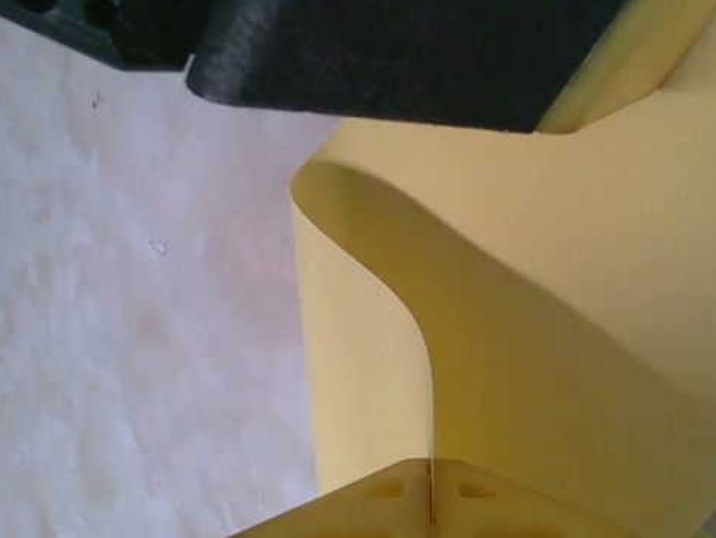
I need to center on the sheet located at 665,292. Shift left or right? Answer: right
